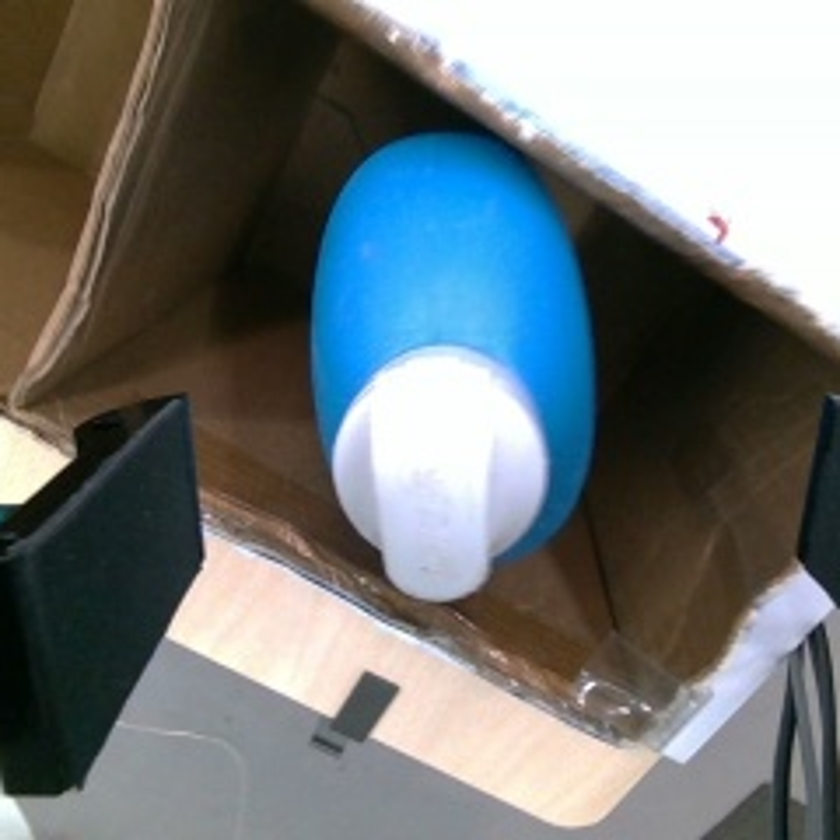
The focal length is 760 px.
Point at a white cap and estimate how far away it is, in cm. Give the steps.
Location: (435, 481)
Edge pixels: (378, 371), (499, 547)
Apparent size = √((499 − 378)² + (547 − 371)²) = 214 px
Actual size ≈ 3.2 cm
Depth = focal length × actual size / apparent size = 760 × 3.2 / 214 = 11.4 cm
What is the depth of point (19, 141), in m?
0.279
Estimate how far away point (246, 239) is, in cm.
29.1
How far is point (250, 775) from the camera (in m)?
1.224
